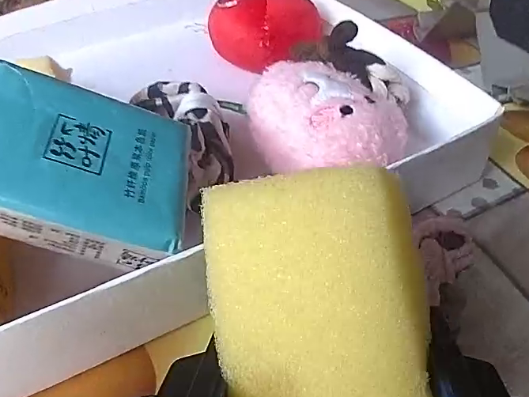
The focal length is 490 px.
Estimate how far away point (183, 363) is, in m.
0.093
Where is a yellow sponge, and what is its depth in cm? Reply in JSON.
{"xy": [318, 311], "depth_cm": 8.7}
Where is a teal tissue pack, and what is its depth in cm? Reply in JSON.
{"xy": [69, 161], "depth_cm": 11.8}
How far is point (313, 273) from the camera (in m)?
0.089
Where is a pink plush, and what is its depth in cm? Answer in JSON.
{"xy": [330, 122], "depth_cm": 18.5}
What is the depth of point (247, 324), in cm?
8.8
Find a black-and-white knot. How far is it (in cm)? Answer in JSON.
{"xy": [191, 110], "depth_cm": 18.2}
